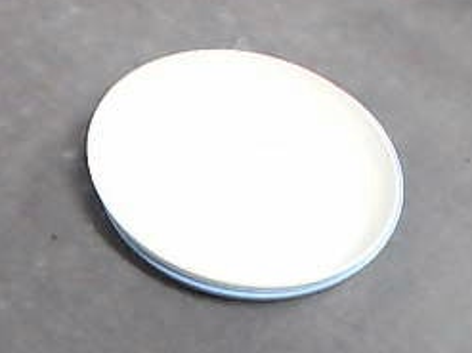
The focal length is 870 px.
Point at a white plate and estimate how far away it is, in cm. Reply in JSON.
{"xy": [239, 172], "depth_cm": 58.0}
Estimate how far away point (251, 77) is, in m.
0.623
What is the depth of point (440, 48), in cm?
69.6
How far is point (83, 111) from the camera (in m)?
0.615
